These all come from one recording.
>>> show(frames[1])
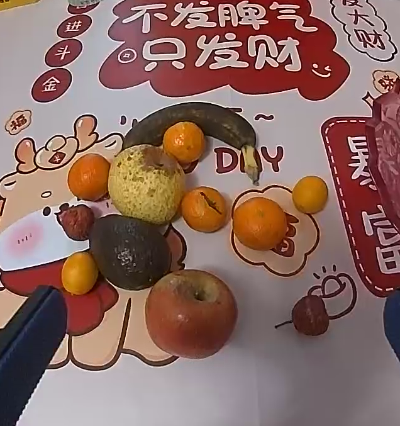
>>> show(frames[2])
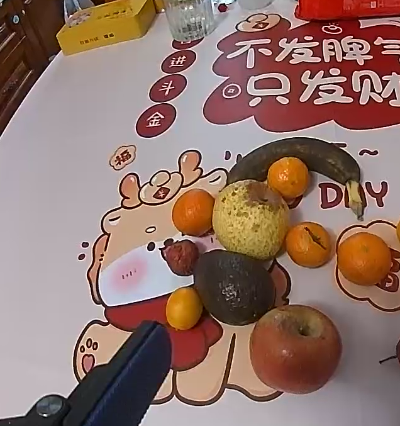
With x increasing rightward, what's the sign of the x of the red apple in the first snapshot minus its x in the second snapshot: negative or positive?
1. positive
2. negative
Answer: 2.
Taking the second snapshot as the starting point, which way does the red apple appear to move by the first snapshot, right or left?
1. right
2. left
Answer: 2.
